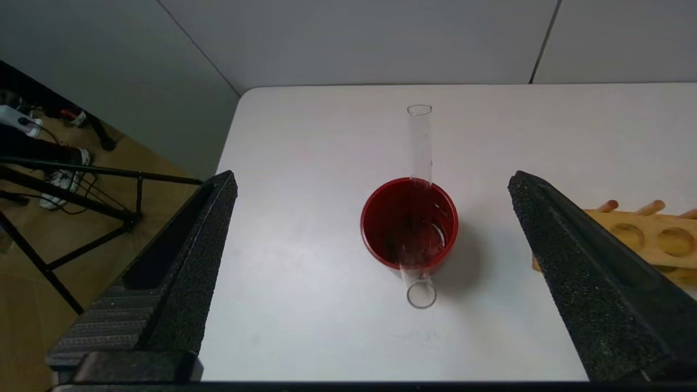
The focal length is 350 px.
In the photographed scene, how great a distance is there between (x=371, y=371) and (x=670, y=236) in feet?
0.896

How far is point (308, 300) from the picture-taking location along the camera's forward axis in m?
0.390

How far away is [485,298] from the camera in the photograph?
34.8 cm

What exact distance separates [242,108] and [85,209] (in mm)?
1527

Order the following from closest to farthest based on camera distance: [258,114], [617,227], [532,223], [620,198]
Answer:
[532,223] → [617,227] → [620,198] → [258,114]

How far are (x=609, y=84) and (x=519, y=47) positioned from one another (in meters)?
0.124

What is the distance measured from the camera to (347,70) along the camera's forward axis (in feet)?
1.491

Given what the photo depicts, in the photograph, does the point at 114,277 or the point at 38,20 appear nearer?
the point at 38,20

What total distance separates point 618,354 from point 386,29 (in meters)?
0.368

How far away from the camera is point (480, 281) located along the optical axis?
355 millimetres

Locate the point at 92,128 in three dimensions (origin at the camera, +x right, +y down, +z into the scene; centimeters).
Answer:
(-130.2, -33.6, 179.6)

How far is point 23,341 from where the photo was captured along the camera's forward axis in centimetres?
146.1

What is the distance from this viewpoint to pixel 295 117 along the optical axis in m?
0.490

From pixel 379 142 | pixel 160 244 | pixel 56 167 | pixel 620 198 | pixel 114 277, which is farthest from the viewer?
pixel 114 277

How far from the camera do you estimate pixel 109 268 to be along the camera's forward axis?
56.90 inches

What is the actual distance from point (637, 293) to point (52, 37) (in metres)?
0.688

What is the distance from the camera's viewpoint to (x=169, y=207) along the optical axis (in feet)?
4.902

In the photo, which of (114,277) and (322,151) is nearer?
(322,151)

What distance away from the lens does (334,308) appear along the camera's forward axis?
1.247ft

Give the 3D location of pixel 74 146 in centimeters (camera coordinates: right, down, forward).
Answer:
(-138.3, -24.1, 177.9)

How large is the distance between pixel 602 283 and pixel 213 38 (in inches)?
18.60

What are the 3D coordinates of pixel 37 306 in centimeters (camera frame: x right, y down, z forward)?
(-133.0, 48.9, 150.6)
